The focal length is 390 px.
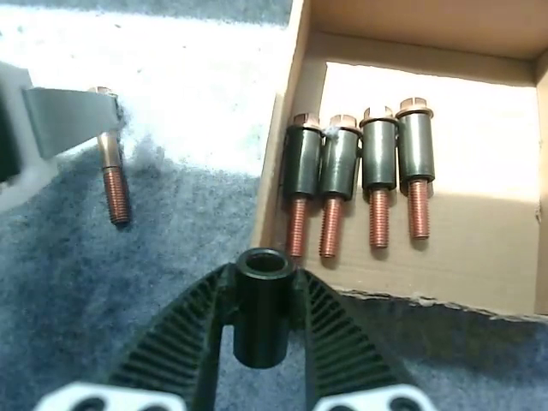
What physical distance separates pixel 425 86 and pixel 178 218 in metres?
0.16

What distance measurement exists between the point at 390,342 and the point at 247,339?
97 mm

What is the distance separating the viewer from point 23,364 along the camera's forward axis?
18.6cm

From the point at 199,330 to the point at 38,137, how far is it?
0.10 metres

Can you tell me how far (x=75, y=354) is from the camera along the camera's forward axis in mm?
188

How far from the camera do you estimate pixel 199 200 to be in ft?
0.68

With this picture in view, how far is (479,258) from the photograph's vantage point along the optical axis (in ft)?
0.66

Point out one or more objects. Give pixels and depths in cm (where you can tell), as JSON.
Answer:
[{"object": "black sleeve", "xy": [259, 312], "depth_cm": 12.1}, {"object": "box", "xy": [291, 112]}, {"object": "held bolt", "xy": [110, 163], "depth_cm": 20.1}]

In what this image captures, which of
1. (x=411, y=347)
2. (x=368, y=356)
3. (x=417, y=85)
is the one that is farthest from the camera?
(x=417, y=85)

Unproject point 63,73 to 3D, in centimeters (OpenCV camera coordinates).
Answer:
(-12.8, -7.7, 22.5)

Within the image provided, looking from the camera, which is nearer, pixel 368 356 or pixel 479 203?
pixel 368 356

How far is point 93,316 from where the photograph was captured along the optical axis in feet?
0.63

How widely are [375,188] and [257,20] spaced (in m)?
0.13

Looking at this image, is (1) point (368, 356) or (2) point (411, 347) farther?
(2) point (411, 347)

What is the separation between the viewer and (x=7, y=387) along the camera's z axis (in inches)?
7.22

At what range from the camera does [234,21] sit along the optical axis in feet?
0.78

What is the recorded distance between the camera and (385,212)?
19.7cm

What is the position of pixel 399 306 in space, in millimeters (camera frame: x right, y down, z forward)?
(59, 51, 196)
